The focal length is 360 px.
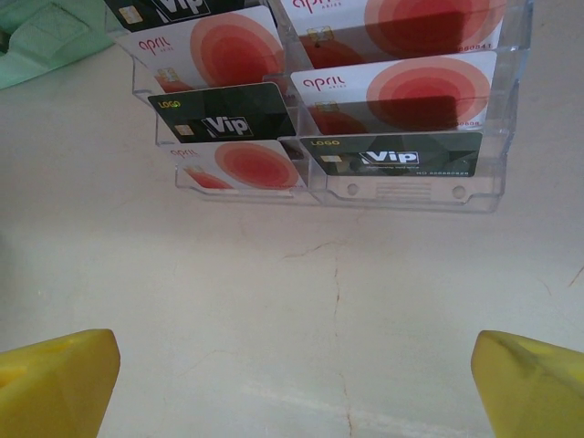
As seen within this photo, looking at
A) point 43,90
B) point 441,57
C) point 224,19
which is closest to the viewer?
point 441,57

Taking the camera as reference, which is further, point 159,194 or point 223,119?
point 159,194

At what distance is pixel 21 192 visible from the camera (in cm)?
37.0

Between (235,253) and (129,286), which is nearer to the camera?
(235,253)

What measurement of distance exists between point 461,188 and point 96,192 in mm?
299

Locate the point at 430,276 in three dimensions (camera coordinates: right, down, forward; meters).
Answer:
(0.080, 0.033, 0.206)

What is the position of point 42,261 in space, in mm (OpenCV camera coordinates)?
(-243, 42, 348)

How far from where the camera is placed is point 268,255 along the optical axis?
0.248 m

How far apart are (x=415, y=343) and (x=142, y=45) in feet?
0.738

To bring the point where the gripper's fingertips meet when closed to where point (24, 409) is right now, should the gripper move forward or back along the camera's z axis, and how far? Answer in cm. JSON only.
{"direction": "back", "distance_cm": 3.0}

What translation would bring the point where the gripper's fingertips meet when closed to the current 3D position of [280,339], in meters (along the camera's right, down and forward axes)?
(-0.008, 0.048, 0.147)

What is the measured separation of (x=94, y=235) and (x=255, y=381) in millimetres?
196

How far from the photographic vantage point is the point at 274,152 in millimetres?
205

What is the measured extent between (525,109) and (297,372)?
20.6 centimetres

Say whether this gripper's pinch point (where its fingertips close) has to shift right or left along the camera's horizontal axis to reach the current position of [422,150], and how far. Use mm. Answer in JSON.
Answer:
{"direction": "right", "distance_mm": 64}

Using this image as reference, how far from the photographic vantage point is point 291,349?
237 mm

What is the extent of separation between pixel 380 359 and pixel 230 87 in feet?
0.579

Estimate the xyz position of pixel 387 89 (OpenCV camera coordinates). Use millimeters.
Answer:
(45, -59, 164)

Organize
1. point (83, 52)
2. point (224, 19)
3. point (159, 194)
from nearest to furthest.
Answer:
point (224, 19), point (159, 194), point (83, 52)

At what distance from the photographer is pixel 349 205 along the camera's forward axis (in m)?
0.227

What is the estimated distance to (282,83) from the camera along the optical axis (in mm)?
181

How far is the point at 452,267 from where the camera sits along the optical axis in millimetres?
201

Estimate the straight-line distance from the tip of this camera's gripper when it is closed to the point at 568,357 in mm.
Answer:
61

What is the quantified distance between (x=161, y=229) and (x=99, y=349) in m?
0.211

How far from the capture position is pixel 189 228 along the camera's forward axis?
27.8 centimetres

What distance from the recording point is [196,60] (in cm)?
18.9

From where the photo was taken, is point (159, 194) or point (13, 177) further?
point (13, 177)
